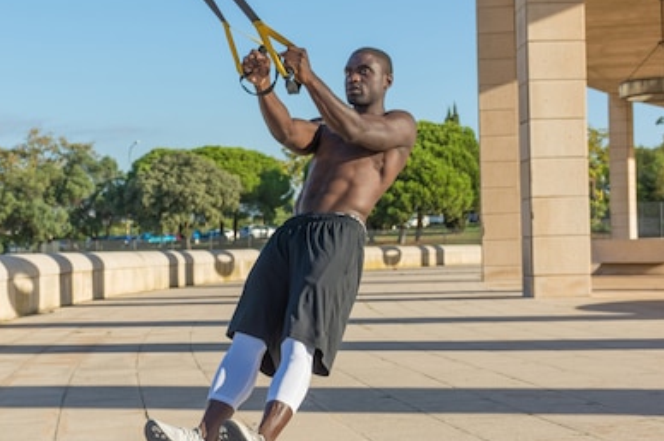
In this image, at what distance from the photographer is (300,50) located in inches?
181

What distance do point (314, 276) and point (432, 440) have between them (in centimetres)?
150

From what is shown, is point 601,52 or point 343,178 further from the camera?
point 601,52

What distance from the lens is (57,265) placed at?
68.0 feet

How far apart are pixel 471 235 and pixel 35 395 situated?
7072 cm

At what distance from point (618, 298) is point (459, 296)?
285 cm

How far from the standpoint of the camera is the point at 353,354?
1082cm

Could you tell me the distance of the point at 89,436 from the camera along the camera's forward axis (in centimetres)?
623

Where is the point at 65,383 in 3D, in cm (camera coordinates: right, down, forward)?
(-191, 117, 888)

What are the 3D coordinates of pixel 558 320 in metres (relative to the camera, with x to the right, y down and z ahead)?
(2.60, 1.15, 14.44)

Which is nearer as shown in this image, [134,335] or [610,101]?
[134,335]

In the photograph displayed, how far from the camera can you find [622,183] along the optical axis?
1805 inches

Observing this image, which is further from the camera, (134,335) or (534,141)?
(534,141)

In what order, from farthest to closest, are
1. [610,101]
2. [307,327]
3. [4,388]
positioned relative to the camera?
1. [610,101]
2. [4,388]
3. [307,327]

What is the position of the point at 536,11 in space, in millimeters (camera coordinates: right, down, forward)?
(3075, -3157, 18962)

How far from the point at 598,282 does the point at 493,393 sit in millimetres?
17736

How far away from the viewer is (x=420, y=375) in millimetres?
9012

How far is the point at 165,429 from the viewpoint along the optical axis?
474cm

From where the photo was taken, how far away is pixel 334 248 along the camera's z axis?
4.88 meters

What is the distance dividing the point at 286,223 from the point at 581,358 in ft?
17.9

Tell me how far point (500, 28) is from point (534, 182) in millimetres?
8507

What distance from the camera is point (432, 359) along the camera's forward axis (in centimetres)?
1021

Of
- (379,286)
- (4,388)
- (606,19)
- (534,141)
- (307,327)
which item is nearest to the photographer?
(307,327)
